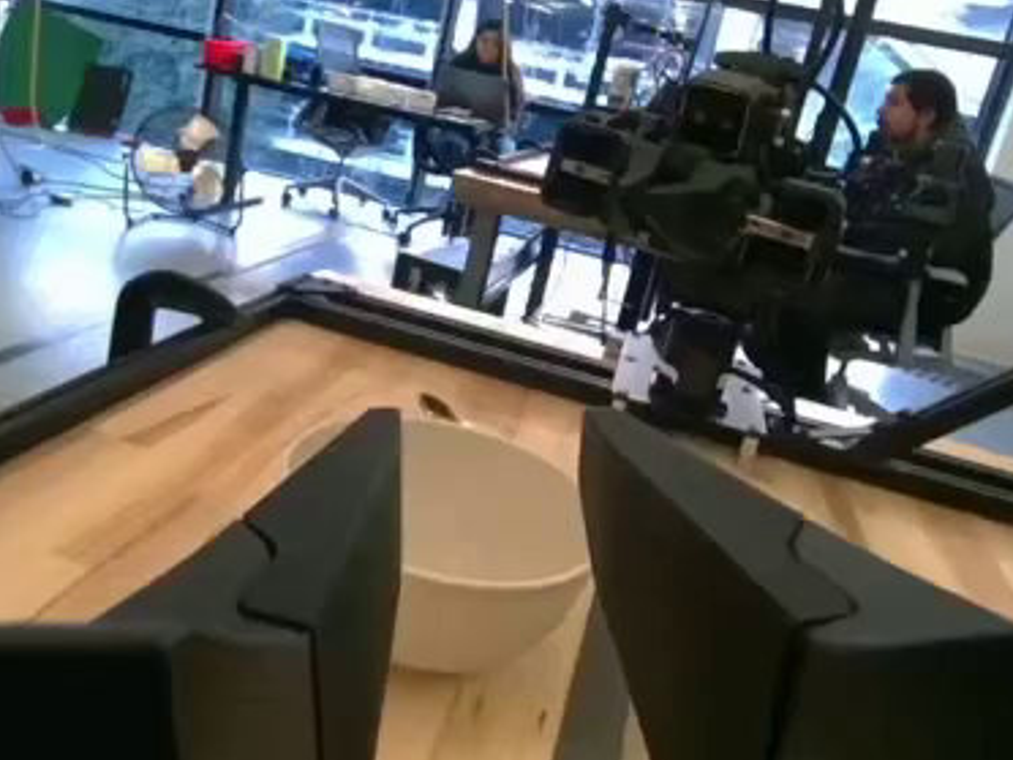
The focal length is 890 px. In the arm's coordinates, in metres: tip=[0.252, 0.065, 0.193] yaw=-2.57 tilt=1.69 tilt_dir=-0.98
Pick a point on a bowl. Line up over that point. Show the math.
Bowl: pixel (467, 543)
Where the gripper would land: below the picture
Error right in the picture ~ 0.043 m
Error up in the picture ~ 0.321 m
Picture right, in the arm's axes = (cos(yaw), sin(yaw)) = (cos(-2.57), sin(-2.57)) = (-0.841, -0.541)
Picture up, in the arm's axes = (-sin(yaw), cos(yaw)) = (0.541, -0.841)
Move = error right * picture right + error up * picture up = 0.043 * (-0.841, -0.541) + 0.321 * (0.541, -0.841) = (0.137, -0.293) m
New position = tip + move = (0.252, 0.065) + (0.137, -0.293) = (0.389, -0.228) m
Length of the move = sqrt(0.137**2 + (-0.293)**2) = 0.323 m
Lined up to begin with (within 0.02 m)? 0.323 >= 0.02, so no
